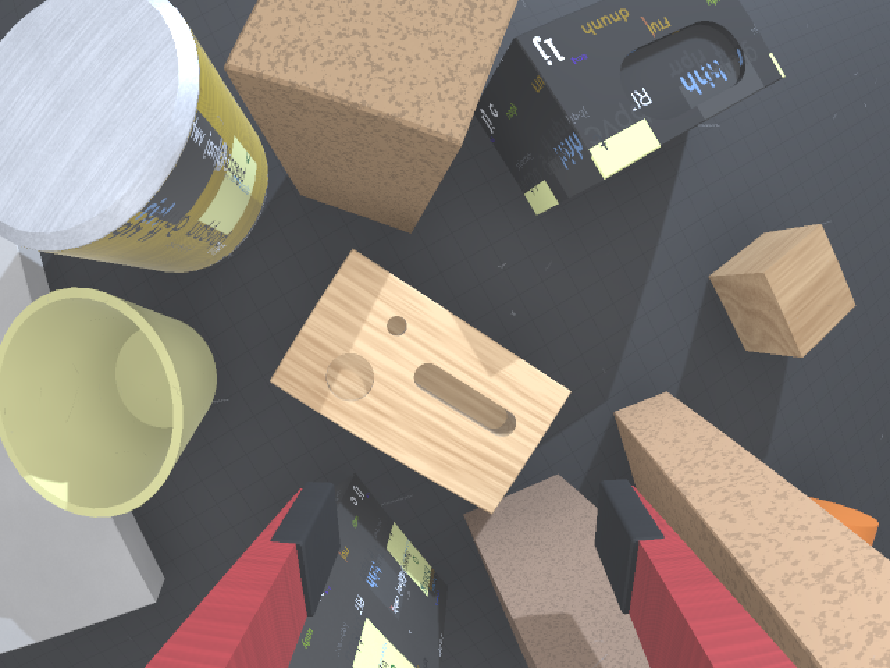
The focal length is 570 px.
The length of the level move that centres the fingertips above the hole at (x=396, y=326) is 4.7 cm.
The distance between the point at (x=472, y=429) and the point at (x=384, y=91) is 12.9 cm.
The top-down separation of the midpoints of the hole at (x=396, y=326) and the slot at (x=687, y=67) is 13.1 cm.
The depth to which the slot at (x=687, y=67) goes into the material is 0.4 cm.
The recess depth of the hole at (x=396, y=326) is 0.7 cm.
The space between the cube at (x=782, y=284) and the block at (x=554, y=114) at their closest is 6.6 cm.
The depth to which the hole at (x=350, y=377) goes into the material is 0.3 cm.
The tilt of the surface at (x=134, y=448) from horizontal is 82 deg.
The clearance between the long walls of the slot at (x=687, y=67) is 2.7 cm.
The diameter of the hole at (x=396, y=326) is 0.7 cm.
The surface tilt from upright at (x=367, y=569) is 13 deg.
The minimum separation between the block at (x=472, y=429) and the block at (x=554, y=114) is 5.8 cm.
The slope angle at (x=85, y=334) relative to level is 82 deg.
